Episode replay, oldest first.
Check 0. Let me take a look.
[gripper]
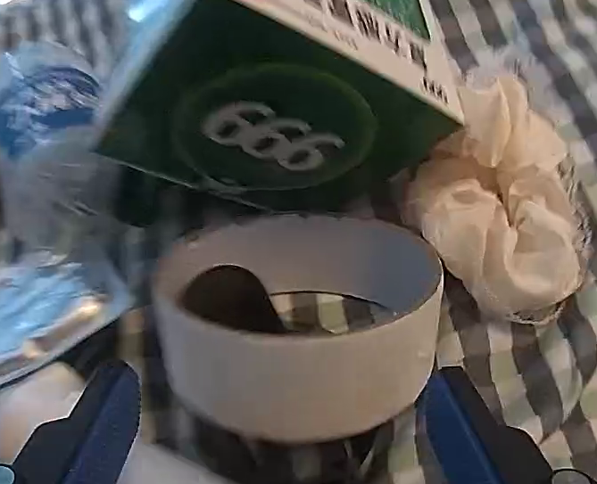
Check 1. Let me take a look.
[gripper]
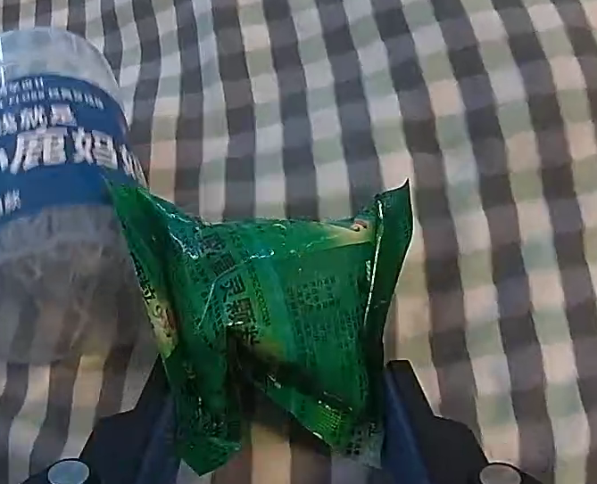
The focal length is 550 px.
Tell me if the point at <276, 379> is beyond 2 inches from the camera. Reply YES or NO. YES
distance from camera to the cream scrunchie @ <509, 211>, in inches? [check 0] 6.7 inches
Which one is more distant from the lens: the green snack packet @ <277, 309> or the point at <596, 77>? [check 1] The point at <596, 77>
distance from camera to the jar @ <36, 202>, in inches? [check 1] 4.4 inches
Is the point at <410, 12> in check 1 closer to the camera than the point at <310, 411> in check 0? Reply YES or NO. NO
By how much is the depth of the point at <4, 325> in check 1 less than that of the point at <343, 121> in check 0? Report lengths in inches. 1.2 inches
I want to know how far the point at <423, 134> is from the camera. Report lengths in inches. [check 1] 6.0 inches
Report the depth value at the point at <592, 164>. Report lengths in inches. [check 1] 5.5 inches
